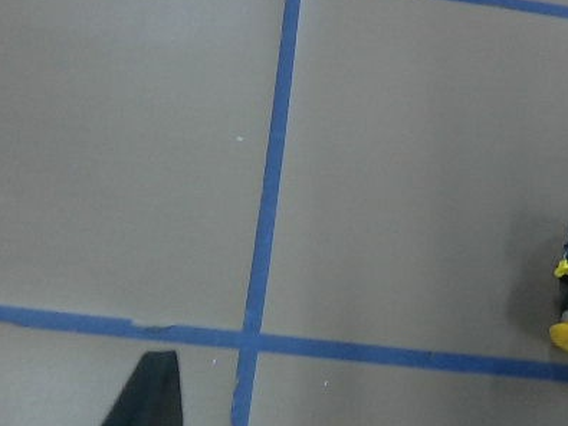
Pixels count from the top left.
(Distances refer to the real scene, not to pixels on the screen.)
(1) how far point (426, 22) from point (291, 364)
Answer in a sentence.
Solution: A string stretched from point (426, 22) to point (291, 364) would measure 23.5 cm.
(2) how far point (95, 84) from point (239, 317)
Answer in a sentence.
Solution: A string stretched from point (95, 84) to point (239, 317) would measure 16.4 cm.
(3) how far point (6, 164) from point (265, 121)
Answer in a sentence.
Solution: A string stretched from point (6, 164) to point (265, 121) would measure 14.8 cm.
